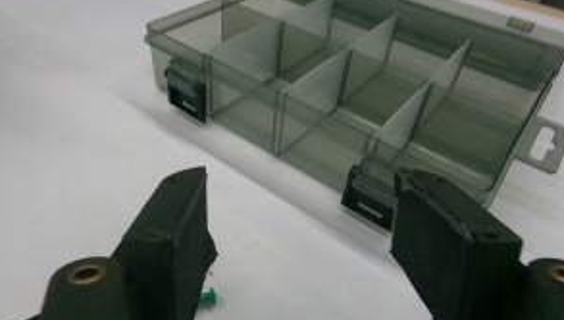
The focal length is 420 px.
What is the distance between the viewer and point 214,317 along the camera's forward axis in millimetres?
157

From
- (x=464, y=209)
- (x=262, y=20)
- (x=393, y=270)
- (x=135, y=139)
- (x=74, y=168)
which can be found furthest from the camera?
(x=262, y=20)

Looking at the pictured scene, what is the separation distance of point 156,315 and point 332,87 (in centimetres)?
19.2

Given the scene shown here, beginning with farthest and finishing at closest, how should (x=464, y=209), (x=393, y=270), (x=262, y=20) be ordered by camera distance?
1. (x=262, y=20)
2. (x=393, y=270)
3. (x=464, y=209)

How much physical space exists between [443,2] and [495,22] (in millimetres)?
47

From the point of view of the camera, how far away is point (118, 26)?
322 millimetres

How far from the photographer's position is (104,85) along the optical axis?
10.31 inches

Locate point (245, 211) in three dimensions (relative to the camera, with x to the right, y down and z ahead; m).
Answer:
(-0.017, 0.024, 0.197)

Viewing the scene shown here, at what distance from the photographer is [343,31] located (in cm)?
31.2

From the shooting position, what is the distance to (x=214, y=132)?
0.238 meters

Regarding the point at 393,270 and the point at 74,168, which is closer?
the point at 393,270

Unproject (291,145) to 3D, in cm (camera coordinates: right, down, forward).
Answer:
(0.5, -0.7, 21.3)

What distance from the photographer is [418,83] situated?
0.731 feet

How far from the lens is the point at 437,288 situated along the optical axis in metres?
0.076

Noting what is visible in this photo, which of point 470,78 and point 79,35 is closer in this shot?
point 470,78

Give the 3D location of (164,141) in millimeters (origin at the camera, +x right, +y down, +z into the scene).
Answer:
(-65, -10, 228)

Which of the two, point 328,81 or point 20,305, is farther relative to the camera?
point 328,81

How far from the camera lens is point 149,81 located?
270 millimetres

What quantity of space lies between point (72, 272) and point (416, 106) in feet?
0.626

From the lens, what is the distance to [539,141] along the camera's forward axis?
25.9cm

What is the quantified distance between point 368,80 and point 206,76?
0.297 ft

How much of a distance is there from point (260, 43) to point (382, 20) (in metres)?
0.092

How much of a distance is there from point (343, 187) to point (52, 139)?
0.156 m
